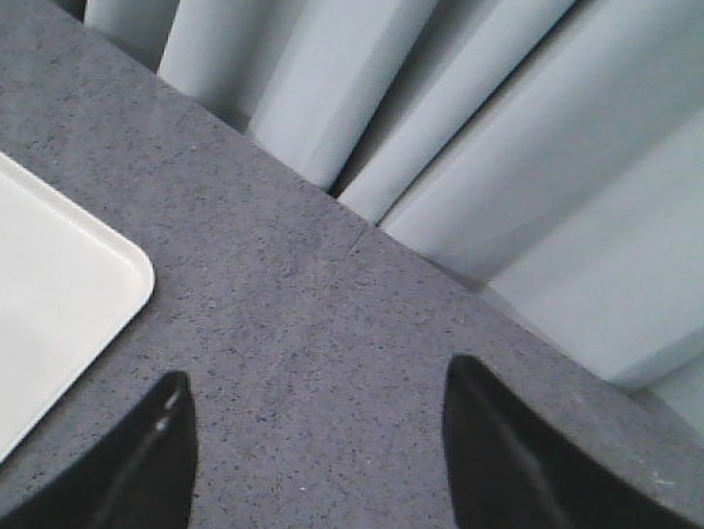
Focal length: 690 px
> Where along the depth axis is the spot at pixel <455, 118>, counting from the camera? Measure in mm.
Somewhere near 510 mm.
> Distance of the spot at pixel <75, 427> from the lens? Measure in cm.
It's roughly 41.3 cm from the lens.
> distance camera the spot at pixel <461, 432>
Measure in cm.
Close to 10.7 cm.
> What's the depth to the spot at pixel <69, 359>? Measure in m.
I'd estimate 0.431 m.
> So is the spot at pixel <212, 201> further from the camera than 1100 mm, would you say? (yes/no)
No
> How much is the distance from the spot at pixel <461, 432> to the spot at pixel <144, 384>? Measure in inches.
Best guess: 14.7 in.
